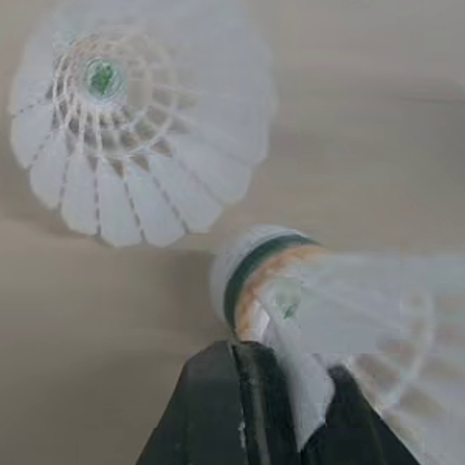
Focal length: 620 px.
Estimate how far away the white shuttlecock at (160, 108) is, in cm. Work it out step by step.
Physical size ~ 7.1 cm
Opposite edges: (10, 108), (273, 108)
Apparent size = 273 - 10 = 263 px
Distance = focal length * physical size / apparent size = 620 * 7.1 / 263 = 16.7 cm
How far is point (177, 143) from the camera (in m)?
0.169
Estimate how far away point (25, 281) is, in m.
0.139
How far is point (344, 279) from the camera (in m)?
0.131
